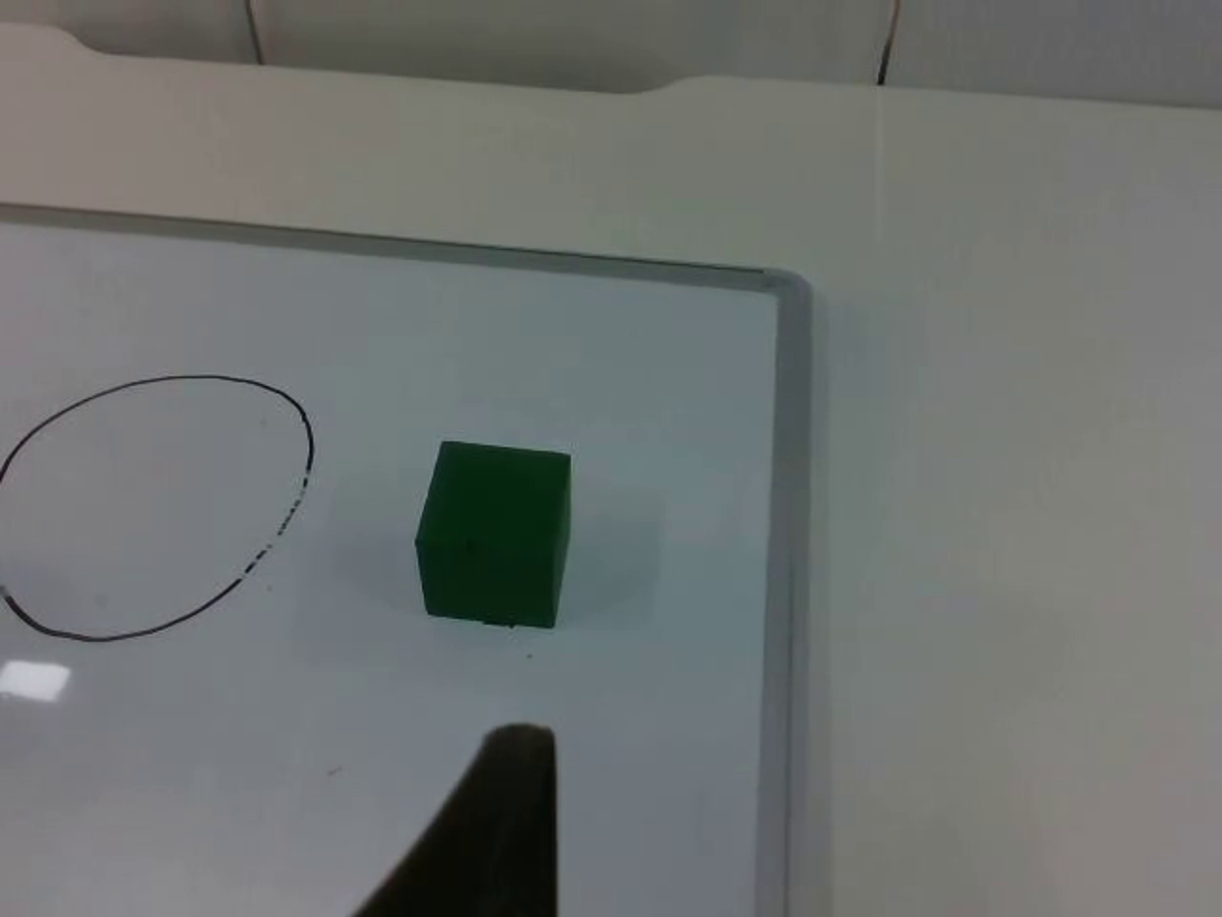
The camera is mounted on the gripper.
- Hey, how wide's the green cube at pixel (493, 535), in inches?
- That'd be about 2.1 in.
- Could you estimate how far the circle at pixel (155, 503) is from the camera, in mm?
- The circle at pixel (155, 503) sits about 482 mm away.
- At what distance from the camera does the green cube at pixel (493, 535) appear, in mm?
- 412 mm, roughly.
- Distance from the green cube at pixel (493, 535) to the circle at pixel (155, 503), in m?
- Estimated: 0.162 m.
